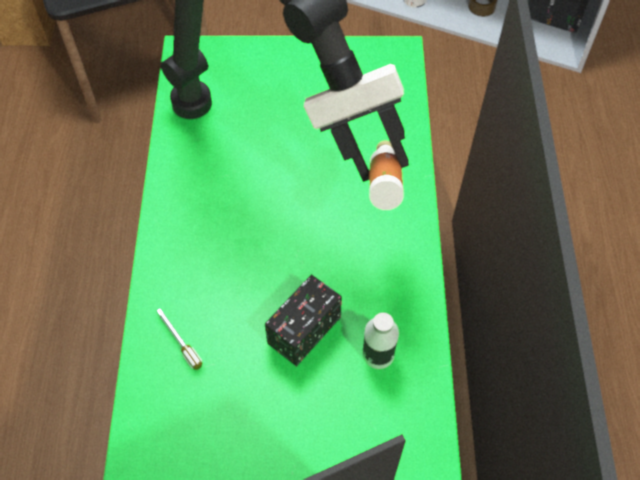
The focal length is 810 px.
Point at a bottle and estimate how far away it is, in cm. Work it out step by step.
Location: (385, 178)
Opposite edges: (370, 175), (401, 175)
Size in pixels = 401 - 370 = 31 px
Physical size ≈ 4.6 cm
Depth = focal length × physical size / size in pixels = 810 × 4.6 / 31 = 120.2 cm
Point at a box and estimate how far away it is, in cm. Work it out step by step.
Location: (303, 319)
Opposite edges: (275, 350), (331, 288)
Size in pixels = √((331 - 275)² + (350 - 288)²) = 84 px
Physical size ≈ 13.8 cm
Depth = focal length × physical size / size in pixels = 810 × 13.8 / 84 = 133.1 cm
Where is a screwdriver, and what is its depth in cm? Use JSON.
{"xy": [185, 348], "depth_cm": 133.2}
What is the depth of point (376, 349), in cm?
127.0
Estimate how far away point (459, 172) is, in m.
2.46
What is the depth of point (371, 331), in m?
1.26
